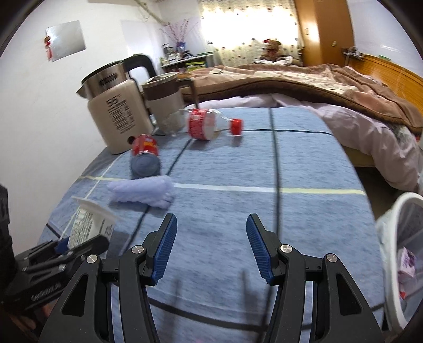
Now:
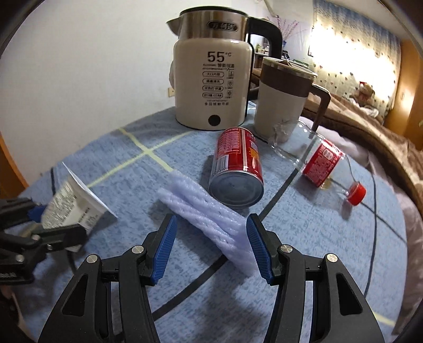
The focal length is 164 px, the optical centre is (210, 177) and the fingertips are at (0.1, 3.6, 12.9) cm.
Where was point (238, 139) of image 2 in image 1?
[138, 142]
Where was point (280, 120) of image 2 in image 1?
[165, 117]
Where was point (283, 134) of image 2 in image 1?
[174, 123]
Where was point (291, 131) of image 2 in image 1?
[178, 118]
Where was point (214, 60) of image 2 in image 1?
[112, 104]
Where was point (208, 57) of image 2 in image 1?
[108, 104]
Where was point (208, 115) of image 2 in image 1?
[126, 139]
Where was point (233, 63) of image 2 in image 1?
[124, 99]
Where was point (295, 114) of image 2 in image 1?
[176, 106]
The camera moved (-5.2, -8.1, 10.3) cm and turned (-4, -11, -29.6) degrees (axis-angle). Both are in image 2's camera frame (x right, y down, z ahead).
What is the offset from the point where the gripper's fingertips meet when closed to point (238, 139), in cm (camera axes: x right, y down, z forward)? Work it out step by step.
In image 1: (138, 142)
Lens distortion: too large to triangulate
Depth ≈ 16.1 cm
Right of the camera ≈ 2.8 cm
Down from the camera ≈ -3.9 cm
Offset = (right, down, depth) - fingertips = (2.8, -3.9, 16.1) - (0.1, 3.6, 12.9) = (2.7, -7.5, 3.2) cm
Between the fingers? no
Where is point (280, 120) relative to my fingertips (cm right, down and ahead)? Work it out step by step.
In image 1: (165, 117)
Lens distortion: too large to triangulate
Depth ≈ 22.0 cm
Right of the camera ≈ 10.5 cm
Down from the camera ≈ -8.6 cm
Offset = (right, down, depth) - fingertips = (10.5, -8.6, 22.0) - (0.1, 3.6, 12.9) = (10.4, -12.2, 9.1) cm
Between the fingers? no
